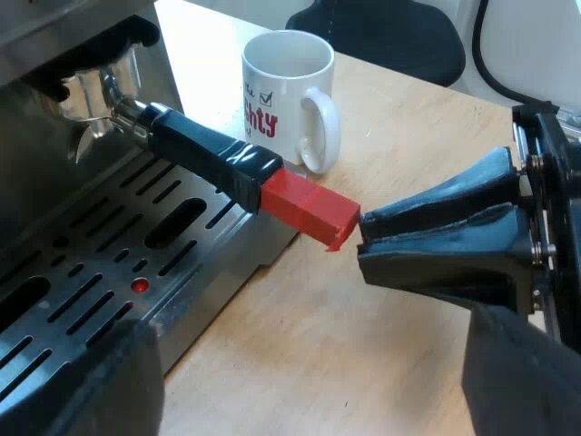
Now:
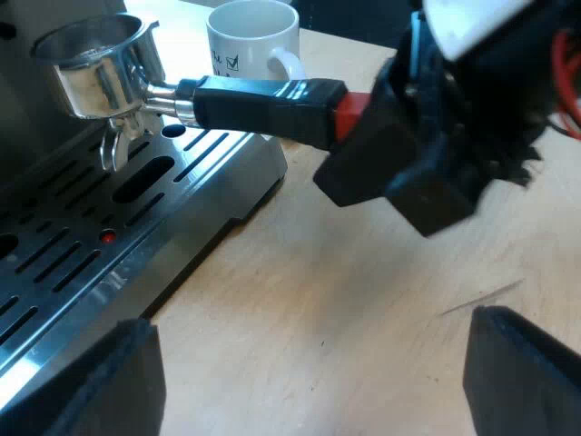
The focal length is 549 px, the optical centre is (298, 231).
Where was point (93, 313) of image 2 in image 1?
hidden
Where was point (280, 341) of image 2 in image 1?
[304, 399]
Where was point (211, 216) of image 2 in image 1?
[241, 265]
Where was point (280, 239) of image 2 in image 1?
[304, 285]
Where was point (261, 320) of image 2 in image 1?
[286, 374]
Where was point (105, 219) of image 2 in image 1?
[138, 266]
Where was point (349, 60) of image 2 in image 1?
[374, 89]
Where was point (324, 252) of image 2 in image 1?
[348, 302]
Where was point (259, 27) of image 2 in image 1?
[291, 59]
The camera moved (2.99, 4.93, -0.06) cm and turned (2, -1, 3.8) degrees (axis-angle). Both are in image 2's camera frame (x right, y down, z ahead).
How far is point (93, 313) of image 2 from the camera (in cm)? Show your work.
Same point in image 1: hidden, so can't triangulate
Estimated depth ≈ 31.1 cm
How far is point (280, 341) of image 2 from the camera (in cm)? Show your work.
Same point in image 1: (304, 399)
Lens distortion: small
Without the rotation = (304, 399) rotated by (-2, 1, -3.8) degrees = (326, 419)
Parallax in y = 419 − 341 = 78 px
Pixels from centre = 419 − 231 = 188 px
Depth = (focal length × move down − pixels from centre × move ahead) / parallax = (549 × 4.93 − 188 × (-0.06)) / 78 = (2706.57 − (-11.28)) / 78 = 2717.85 / 78 = 34.8 cm
